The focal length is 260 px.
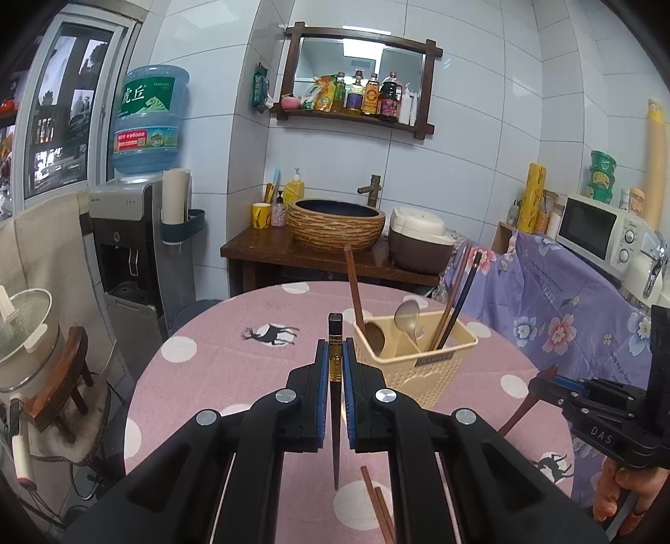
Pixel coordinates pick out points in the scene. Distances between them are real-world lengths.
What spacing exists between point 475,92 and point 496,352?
1245 mm

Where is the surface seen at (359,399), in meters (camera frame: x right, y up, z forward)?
(0.008, -0.038, 0.076)

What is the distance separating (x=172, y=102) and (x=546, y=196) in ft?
5.248

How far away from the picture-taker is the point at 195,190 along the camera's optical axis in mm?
813

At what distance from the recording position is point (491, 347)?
50.1 cm

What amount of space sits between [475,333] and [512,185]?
3.466 feet

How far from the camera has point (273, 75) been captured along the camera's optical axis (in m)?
0.884

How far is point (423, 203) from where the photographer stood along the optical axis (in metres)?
1.186

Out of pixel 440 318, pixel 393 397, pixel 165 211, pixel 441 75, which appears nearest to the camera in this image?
pixel 393 397

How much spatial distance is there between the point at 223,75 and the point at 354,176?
0.753 metres

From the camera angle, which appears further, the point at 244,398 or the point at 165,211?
the point at 165,211

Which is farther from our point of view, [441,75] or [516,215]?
[516,215]

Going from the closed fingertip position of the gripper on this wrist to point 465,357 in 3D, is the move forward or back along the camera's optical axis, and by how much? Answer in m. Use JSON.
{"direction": "forward", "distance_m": 0.138}

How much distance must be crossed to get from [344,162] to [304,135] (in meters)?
0.234

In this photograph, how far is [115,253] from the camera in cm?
64.7

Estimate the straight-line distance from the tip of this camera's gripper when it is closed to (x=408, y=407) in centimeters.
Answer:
6.6

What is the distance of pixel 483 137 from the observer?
100.4cm

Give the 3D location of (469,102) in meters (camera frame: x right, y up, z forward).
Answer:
(0.670, 0.898, 0.928)

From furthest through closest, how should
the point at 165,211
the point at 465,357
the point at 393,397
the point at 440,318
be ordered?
the point at 165,211
the point at 440,318
the point at 465,357
the point at 393,397

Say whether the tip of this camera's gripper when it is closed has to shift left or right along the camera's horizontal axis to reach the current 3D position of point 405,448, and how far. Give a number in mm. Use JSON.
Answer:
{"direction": "right", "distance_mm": 18}

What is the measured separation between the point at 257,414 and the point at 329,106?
1178 millimetres

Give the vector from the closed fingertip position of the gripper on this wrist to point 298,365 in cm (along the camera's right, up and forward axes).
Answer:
(-6.1, -10.4, 27.6)

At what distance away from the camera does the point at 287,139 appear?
1.080m

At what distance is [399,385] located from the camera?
0.252m

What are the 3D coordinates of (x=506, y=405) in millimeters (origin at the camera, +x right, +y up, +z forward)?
(304, -222, 344)

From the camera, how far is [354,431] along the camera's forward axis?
0.214ft

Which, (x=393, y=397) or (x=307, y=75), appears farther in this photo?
(x=307, y=75)
